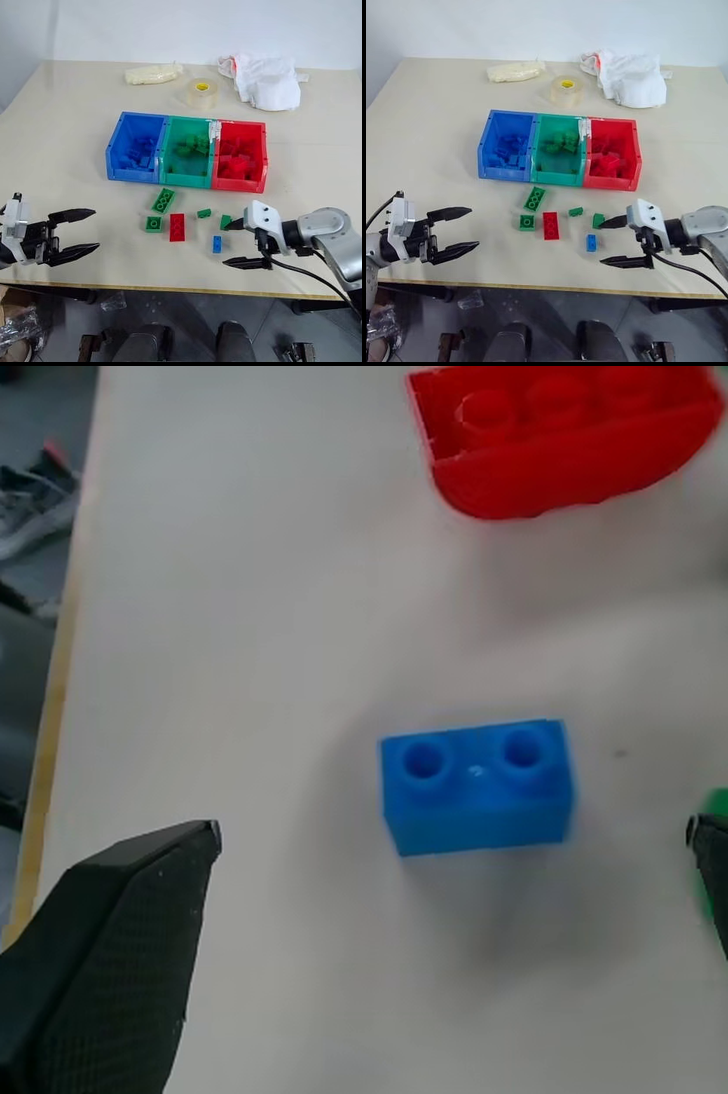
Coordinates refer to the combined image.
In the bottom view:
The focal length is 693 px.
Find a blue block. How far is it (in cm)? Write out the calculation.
Position in the image: (477, 788)
Edges: (383, 796), (571, 780)
Apparent span = √((571 − 383)² + (796 − 780)²) = 189 px
Real span ≈ 3.0 cm
Distance = focal length × real span ÷ apparent span = 693 × 3.0 ÷ 189 = 11.0 cm
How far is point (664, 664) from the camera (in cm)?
14.1
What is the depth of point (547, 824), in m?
0.118
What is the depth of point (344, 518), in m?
0.166
